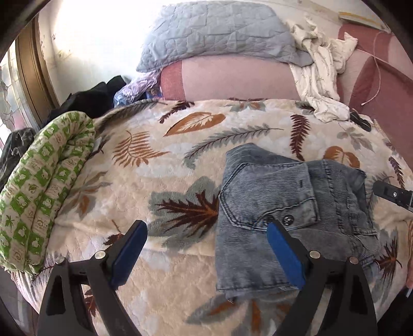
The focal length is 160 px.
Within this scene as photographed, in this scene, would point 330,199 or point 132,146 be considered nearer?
point 330,199

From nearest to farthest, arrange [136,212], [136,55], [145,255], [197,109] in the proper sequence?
[145,255]
[136,212]
[197,109]
[136,55]

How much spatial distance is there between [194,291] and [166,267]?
0.047m

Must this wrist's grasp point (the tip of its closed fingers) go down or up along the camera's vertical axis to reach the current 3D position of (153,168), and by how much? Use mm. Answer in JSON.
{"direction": "up", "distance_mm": 54}

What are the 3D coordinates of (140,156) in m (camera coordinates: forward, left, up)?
(0.341, 0.149, 0.050)

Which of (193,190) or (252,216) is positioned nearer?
(252,216)

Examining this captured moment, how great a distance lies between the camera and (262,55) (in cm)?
41.3

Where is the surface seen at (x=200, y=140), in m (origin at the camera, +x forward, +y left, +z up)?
(0.356, 0.014, 0.086)

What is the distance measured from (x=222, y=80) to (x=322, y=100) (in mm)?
371

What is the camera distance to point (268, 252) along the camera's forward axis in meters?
0.132

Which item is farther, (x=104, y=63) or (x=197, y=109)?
(x=104, y=63)

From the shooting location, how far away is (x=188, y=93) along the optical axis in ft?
1.671

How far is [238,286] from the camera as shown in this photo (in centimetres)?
12.0

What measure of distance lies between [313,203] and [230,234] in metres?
0.102

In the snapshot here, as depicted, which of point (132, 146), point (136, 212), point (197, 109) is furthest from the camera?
point (197, 109)

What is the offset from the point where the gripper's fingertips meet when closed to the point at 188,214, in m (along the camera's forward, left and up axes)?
(0.103, 0.026, -0.020)

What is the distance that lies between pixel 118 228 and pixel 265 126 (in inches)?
15.56

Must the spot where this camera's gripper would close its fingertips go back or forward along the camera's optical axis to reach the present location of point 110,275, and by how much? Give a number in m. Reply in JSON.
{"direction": "back", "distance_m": 0.075}

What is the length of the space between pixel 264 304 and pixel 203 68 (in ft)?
2.071

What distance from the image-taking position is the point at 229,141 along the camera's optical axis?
343 millimetres

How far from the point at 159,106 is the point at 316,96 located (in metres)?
0.569

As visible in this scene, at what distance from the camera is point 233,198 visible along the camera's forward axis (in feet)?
0.656

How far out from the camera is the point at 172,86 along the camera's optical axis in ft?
1.645

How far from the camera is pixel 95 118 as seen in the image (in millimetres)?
447

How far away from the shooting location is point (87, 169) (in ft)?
1.090

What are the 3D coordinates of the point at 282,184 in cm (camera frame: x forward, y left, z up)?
(18.2, -9.6, -0.7)

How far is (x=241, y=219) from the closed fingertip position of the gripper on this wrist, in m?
0.064
